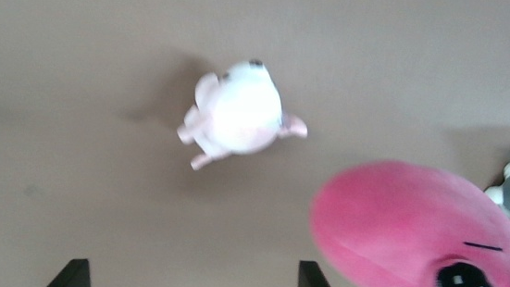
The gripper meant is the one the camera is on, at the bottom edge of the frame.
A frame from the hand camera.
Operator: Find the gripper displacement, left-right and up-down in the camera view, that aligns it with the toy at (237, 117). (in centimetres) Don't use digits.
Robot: Right three centimetres, then up seven centimetres
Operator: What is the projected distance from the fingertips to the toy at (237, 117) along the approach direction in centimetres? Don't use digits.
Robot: Twenty-six centimetres
